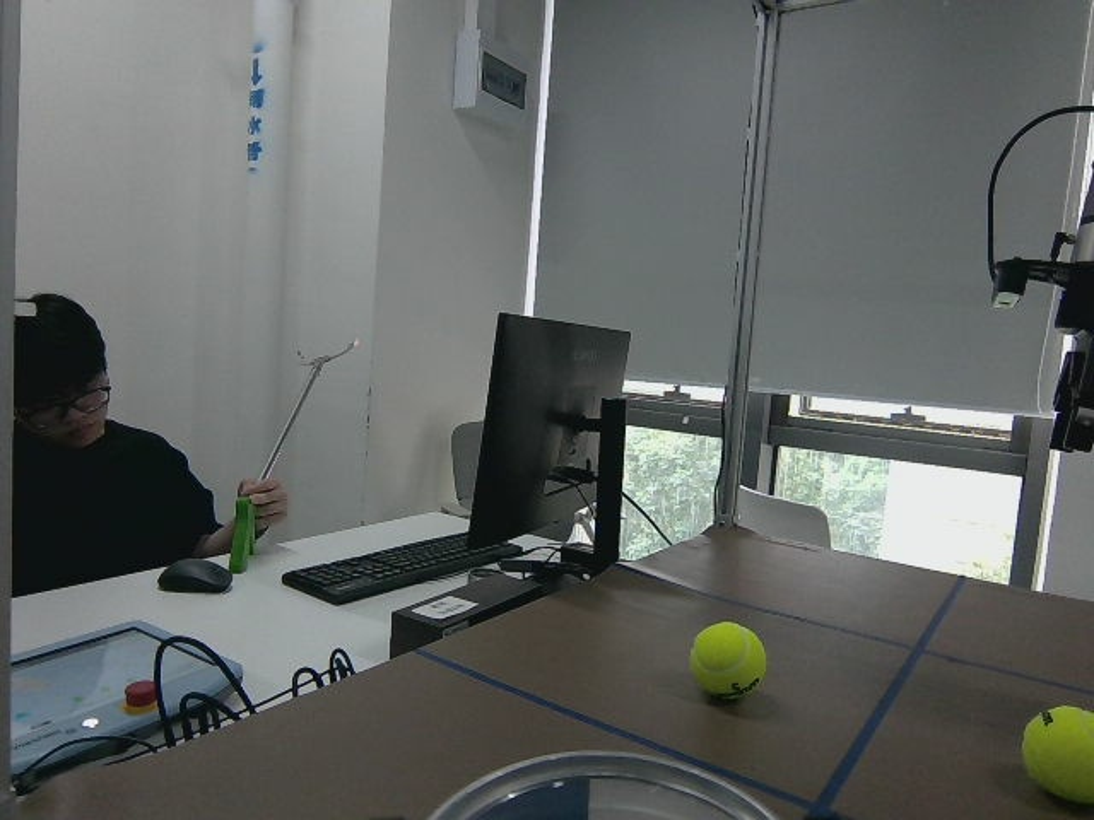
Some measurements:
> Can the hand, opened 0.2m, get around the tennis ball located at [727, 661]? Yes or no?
Yes.
